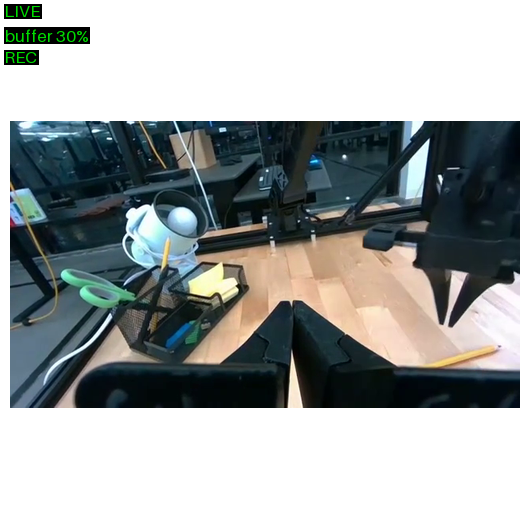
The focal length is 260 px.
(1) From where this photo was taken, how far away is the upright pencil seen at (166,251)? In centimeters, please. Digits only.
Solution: 43.2
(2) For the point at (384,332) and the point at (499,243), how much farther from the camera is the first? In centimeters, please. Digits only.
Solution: 18.7
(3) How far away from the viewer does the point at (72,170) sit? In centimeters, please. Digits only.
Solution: 291.6
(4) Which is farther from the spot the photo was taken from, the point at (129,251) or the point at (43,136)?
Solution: point at (43,136)
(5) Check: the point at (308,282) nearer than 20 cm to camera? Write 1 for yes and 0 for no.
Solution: 0
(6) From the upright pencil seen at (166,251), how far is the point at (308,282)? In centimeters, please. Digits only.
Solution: 26.3
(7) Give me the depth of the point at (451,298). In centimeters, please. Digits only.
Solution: 39.9
